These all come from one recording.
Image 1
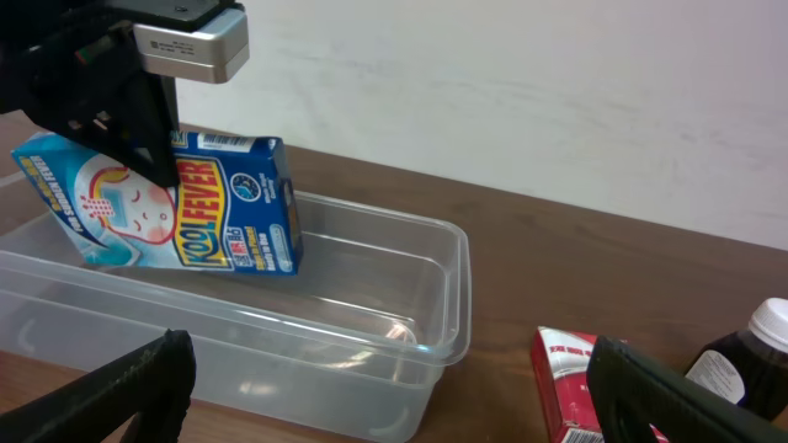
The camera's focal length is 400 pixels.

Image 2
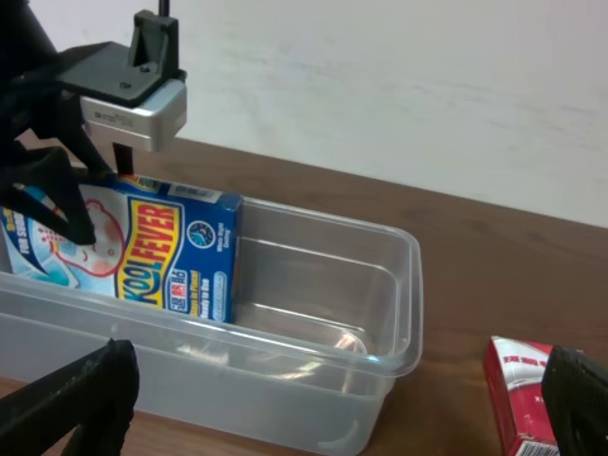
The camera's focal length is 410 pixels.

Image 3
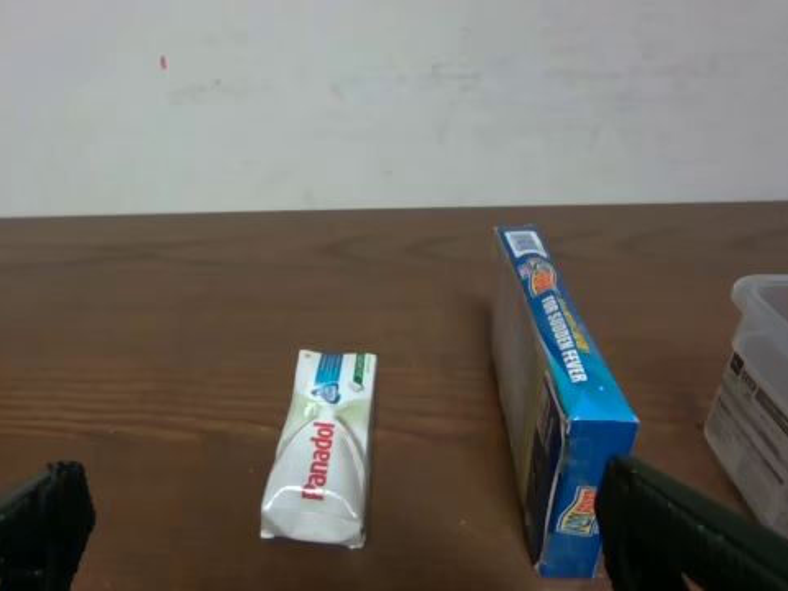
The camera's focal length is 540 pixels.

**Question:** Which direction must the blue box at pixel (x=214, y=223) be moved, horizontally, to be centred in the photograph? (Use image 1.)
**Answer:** right

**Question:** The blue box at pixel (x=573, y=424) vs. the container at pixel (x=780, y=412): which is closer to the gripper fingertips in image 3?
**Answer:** blue box

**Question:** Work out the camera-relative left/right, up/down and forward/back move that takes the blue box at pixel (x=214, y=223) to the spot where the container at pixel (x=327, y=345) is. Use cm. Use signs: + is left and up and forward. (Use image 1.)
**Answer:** [-9.1, -6.3, -7.2]

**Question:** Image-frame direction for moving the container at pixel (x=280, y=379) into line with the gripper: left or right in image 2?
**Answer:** right

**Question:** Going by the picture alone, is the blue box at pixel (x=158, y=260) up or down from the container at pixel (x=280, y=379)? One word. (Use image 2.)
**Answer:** up

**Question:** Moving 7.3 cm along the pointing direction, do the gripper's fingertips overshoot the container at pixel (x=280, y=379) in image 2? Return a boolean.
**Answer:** False

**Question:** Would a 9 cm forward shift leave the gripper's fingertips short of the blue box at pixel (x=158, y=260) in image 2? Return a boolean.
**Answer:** True

